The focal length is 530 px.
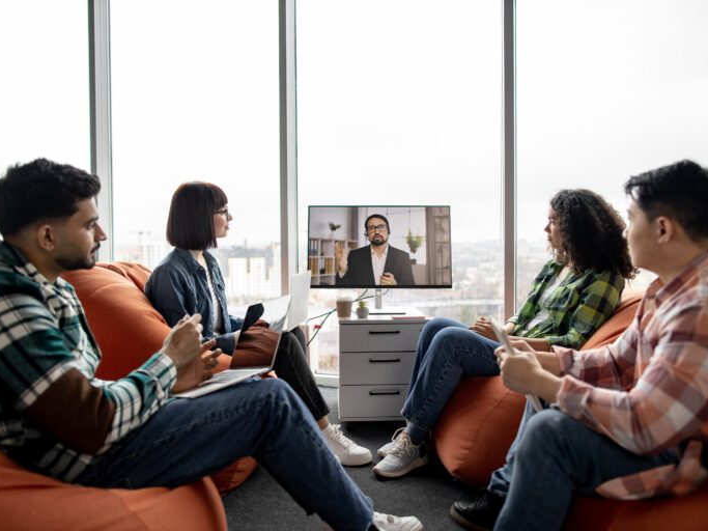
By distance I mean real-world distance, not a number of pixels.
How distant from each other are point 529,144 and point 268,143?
1603 millimetres

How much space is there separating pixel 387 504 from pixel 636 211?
131 cm

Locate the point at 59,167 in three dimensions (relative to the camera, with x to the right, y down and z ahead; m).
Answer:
(-0.69, -0.23, 1.25)

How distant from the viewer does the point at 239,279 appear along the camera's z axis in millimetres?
3508

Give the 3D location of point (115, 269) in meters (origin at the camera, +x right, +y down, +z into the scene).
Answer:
(-1.07, 0.02, 2.39)

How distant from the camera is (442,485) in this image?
6.75 ft

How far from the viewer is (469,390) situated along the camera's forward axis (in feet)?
6.71

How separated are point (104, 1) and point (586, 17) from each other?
117 inches

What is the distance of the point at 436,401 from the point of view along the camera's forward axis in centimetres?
208

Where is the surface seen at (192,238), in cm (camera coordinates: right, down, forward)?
(-69, -12, 228)

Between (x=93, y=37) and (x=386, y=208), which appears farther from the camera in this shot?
(x=93, y=37)

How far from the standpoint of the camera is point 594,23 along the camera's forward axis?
283cm

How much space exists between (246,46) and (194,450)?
112 inches

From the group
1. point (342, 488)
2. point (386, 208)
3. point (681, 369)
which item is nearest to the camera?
point (681, 369)

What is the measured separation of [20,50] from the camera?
3.30 meters

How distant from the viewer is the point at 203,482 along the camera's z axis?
1.36m

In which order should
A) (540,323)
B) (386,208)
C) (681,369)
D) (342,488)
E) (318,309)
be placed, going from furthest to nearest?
(318,309), (386,208), (540,323), (342,488), (681,369)

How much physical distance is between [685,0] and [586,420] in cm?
236

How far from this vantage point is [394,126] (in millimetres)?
3296

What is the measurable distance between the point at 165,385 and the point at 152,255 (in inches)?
99.6

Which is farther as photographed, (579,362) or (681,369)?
(579,362)

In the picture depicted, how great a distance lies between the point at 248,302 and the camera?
351 cm
